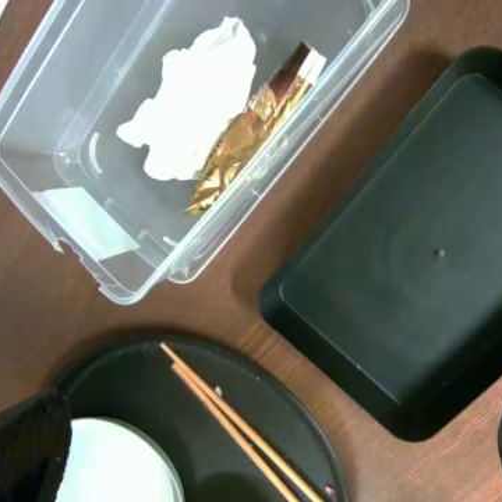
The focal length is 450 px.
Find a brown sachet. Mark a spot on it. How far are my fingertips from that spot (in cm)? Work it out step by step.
Where the fingertips would meet: at (280, 415), depth: about 9.5 cm
Brown sachet: at (253, 127), depth: about 37.3 cm
Forward = object depth - fingertip depth = 37.3 - 9.5 = 27.8 cm
Right of the fingertips: about -2.4 cm
Down from the fingertips: about -13.5 cm
Distance = sqrt(forward^2 + right^2 + down^2) = sqrt(27.8^2 + (-2.4)^2 + (-13.5)^2) = 31.0 cm
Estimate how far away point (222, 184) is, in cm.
38.3
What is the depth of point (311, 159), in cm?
39.9
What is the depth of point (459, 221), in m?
0.376
